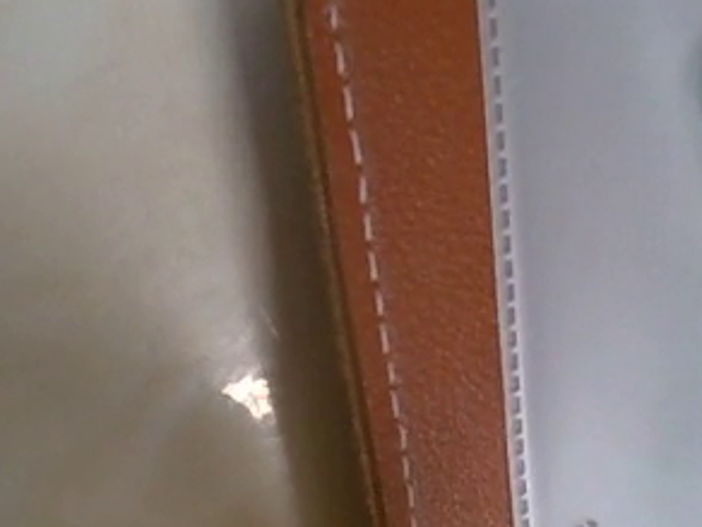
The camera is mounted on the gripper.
Report the depth value at point (695, 188).
[a] 17 cm
[b] 53 cm
[c] 9 cm
[d] 30 cm
c
closer to camera: point (114, 56) or point (674, 424)?
[a] point (674, 424)
[b] point (114, 56)
b
Of the two, point (27, 333) and point (638, 318), which is closest to the camera?
[a] point (27, 333)
[b] point (638, 318)
a
In this image, is point (354, 424) over 3.5 cm away from the camera?
[a] No
[b] Yes
b
In this photo, does point (80, 176) lie less than 20 cm from the point the shot was taken from?
[a] No
[b] Yes
b
Distance, point (638, 318) to point (354, 424)? Round it.
3 cm
Roughly how far is point (674, 424) from point (114, 56) in the actual scene?
[a] 7 cm
[b] 4 cm
[c] 13 cm
[d] 24 cm
a
